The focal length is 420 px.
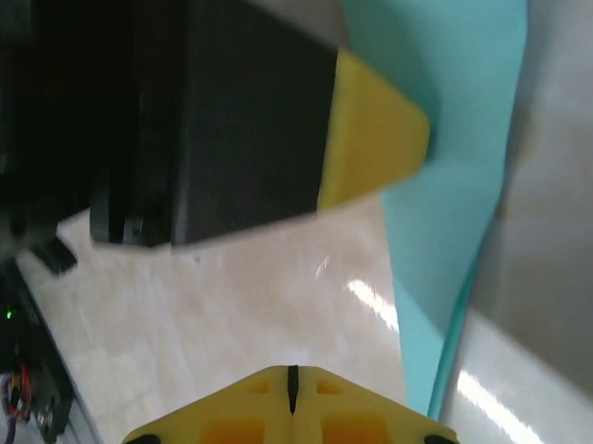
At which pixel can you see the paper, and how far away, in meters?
(447,184), 0.117 meters

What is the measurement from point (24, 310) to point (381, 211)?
0.356m

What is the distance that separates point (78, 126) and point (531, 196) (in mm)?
104

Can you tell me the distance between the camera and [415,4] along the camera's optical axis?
0.396ft

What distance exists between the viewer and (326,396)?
0.075 meters

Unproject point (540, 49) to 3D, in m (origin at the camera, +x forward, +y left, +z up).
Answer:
(0.101, -0.058, 0.041)

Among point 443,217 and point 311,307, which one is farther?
point 311,307

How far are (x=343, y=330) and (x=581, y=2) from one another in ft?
0.360

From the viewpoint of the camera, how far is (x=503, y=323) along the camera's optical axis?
0.358 ft

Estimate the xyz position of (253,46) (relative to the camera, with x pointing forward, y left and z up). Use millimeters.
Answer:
(85, 9, 36)

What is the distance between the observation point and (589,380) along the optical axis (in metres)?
0.097

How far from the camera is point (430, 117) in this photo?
0.392ft

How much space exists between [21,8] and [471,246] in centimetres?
11.0

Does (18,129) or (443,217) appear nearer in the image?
(18,129)

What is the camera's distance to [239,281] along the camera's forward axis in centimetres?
17.8

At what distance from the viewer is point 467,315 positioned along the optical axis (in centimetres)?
11.5

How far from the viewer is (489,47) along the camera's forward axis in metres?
0.108

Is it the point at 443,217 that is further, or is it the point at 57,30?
the point at 443,217
